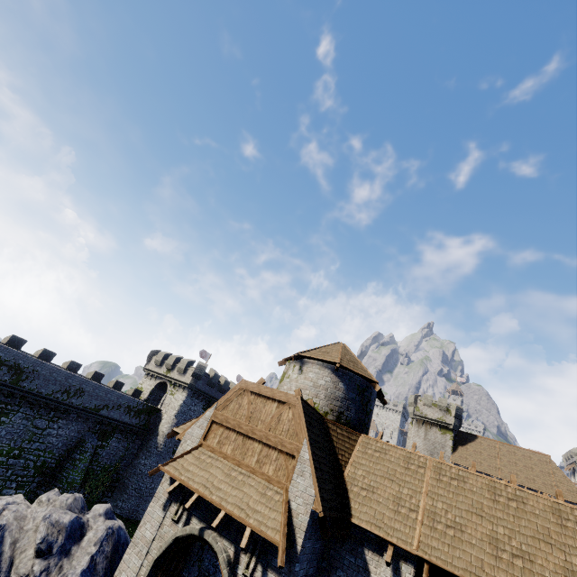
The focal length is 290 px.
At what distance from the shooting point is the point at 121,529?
1269 cm

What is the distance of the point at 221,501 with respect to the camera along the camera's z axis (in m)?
9.76

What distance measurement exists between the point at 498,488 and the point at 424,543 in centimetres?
373

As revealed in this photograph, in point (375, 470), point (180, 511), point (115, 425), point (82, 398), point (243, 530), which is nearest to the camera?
point (243, 530)

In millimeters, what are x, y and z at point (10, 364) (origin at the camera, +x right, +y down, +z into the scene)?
(-23363, 6399, 24234)

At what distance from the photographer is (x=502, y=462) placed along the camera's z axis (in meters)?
41.9

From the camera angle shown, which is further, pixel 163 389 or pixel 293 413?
pixel 163 389

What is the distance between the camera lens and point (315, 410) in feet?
41.9

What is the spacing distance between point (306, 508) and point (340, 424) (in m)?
5.35

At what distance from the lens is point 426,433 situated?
46.9 m

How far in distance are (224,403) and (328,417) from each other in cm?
515

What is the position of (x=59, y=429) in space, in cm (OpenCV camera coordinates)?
(-2218, 1364, 2789)

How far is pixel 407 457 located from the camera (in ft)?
41.1

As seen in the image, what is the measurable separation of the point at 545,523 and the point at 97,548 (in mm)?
16136

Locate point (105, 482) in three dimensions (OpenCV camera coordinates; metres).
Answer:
(-20.15, 21.34, 31.69)

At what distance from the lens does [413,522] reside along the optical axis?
1024 cm

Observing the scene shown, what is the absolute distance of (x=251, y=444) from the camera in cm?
1127

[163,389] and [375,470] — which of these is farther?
[163,389]

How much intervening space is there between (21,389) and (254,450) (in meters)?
25.9

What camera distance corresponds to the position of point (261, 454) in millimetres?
10875

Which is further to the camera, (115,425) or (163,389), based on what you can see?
(163,389)

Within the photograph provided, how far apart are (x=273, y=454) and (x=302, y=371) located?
220 inches

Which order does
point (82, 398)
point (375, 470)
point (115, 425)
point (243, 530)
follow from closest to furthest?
1. point (243, 530)
2. point (375, 470)
3. point (82, 398)
4. point (115, 425)
